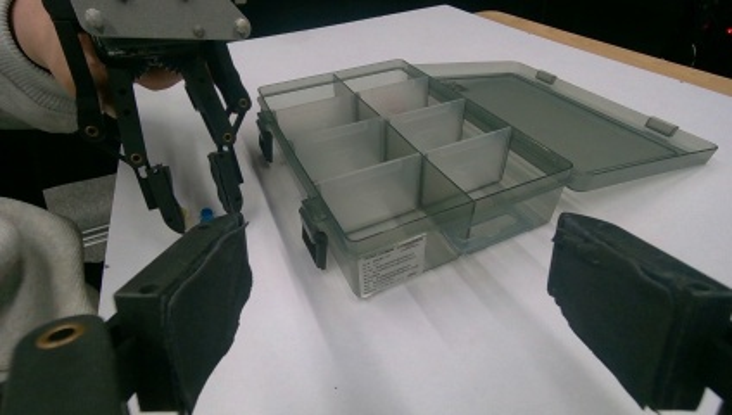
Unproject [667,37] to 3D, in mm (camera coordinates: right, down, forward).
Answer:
(1177, -666, 1447)

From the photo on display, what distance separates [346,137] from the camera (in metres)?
0.24

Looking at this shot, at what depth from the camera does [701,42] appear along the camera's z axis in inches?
57.43

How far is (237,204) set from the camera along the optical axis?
0.745ft

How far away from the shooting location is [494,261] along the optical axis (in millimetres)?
202

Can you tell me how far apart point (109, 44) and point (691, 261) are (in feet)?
1.01

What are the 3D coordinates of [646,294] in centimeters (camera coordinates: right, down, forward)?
(4.9, 1.5, 6.4)

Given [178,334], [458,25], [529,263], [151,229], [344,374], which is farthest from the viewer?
[458,25]

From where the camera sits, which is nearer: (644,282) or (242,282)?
(644,282)

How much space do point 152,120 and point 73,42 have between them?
18.7 centimetres

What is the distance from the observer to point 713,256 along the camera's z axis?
19.7 cm

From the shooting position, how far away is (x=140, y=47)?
0.18m

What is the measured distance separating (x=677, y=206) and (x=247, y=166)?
28.7 centimetres

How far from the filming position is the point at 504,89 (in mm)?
356

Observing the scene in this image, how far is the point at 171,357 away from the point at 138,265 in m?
0.18

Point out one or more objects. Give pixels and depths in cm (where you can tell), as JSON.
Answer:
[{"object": "box", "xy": [406, 173], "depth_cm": 21.0}, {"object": "blue pushpin", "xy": [206, 213]}]

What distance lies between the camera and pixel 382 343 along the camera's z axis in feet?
0.56

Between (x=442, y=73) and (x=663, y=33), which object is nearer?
(x=442, y=73)
